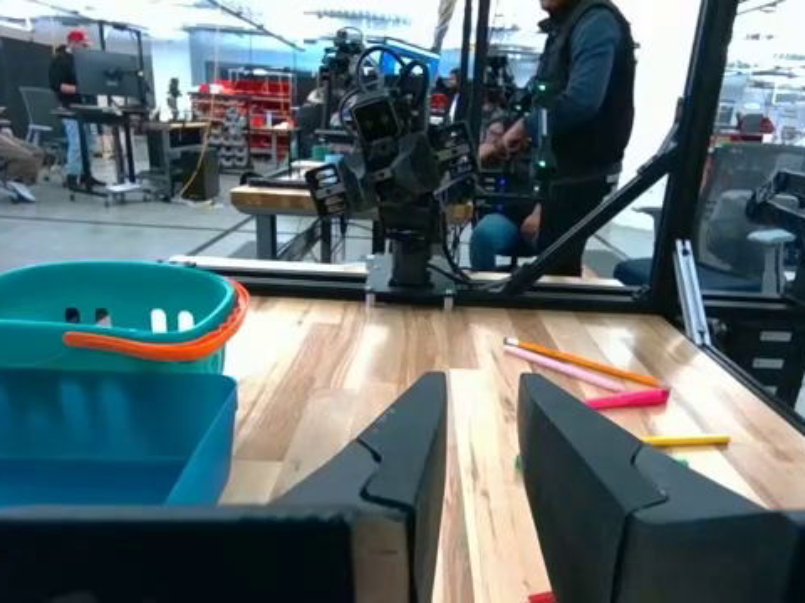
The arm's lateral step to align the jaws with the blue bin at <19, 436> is 31.0 centimeters to the left.
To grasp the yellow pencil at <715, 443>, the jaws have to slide right.
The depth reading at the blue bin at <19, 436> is 38.1 centimeters.
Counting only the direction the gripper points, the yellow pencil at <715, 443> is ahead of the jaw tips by 30.7 centimeters.
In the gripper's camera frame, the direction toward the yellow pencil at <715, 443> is down.
